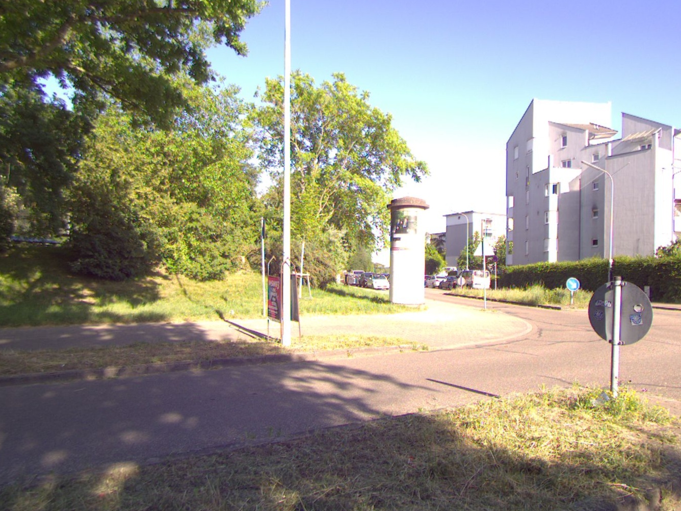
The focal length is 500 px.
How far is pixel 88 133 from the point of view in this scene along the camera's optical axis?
15810 millimetres

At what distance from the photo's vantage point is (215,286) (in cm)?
2057

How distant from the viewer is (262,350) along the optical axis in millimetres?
9170

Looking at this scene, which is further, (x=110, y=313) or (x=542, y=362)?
(x=110, y=313)

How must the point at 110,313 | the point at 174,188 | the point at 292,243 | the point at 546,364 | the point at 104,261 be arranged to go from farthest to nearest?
the point at 292,243 > the point at 174,188 > the point at 104,261 > the point at 110,313 > the point at 546,364

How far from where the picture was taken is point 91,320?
496 inches

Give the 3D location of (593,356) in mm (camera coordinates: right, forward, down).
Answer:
(4752, 9444, 1825)

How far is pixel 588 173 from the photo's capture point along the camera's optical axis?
50.9 metres

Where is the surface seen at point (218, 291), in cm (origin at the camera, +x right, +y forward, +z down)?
(-485, 1984, 138)

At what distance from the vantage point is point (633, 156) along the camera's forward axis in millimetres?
44598

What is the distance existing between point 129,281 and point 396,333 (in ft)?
39.5

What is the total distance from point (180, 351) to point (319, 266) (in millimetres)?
16793

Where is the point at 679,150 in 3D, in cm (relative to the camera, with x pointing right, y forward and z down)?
(3051, 4576, -909)

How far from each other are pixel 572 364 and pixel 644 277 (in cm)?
2766

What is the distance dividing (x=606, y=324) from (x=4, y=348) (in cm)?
889

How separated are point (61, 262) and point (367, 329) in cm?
1319

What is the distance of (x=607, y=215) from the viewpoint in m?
46.4

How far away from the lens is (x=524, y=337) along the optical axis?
12.2m

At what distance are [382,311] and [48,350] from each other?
10.7 meters

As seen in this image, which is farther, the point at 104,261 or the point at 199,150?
the point at 199,150

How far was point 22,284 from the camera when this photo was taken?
16.4 m

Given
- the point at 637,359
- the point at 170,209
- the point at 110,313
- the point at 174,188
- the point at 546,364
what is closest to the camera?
the point at 546,364

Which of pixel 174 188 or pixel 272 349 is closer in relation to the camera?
pixel 272 349
